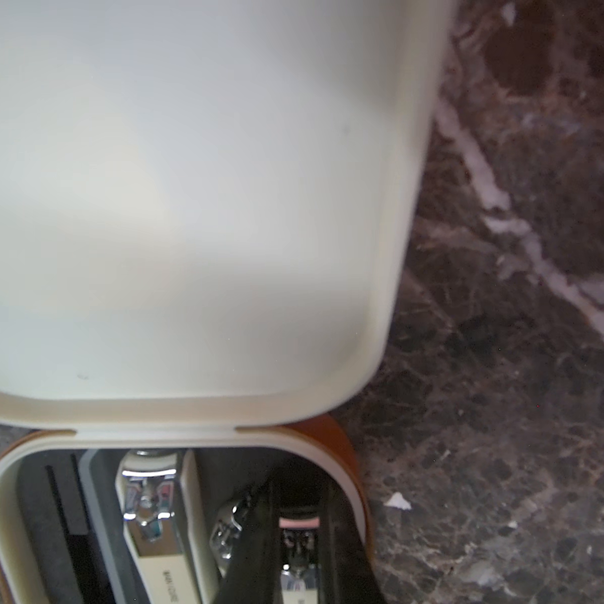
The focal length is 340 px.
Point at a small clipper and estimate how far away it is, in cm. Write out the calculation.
Pixel: (149, 489)
Edge pixels: (124, 532), (186, 524)
Size in pixels = √((186 − 124)² + (532 − 524)²) = 63 px
Physical size ≈ 1.7 cm
Depth = focal length × physical size ÷ size in pixels = 340 × 1.7 ÷ 63 = 9.2 cm
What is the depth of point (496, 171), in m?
0.085
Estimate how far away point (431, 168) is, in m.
0.085
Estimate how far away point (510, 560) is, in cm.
11.6
